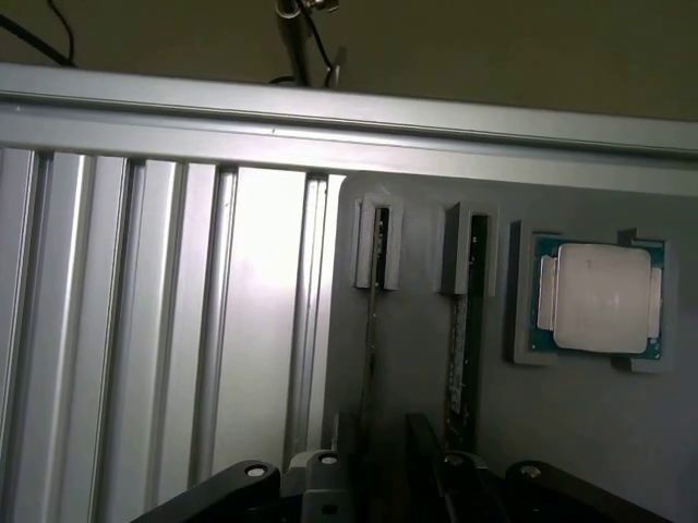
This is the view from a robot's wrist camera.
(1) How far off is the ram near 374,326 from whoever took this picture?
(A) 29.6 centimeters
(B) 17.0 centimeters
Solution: B
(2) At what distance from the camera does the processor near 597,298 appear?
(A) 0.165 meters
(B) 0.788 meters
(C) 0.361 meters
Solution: A
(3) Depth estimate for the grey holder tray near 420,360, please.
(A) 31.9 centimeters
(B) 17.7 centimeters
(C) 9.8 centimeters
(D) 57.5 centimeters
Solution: B
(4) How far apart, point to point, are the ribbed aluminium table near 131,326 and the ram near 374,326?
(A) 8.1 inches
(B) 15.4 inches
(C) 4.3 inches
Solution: C
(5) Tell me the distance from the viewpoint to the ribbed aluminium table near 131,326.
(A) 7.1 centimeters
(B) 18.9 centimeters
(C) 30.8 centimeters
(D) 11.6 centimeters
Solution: B
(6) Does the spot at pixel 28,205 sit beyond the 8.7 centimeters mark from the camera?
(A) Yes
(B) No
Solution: A
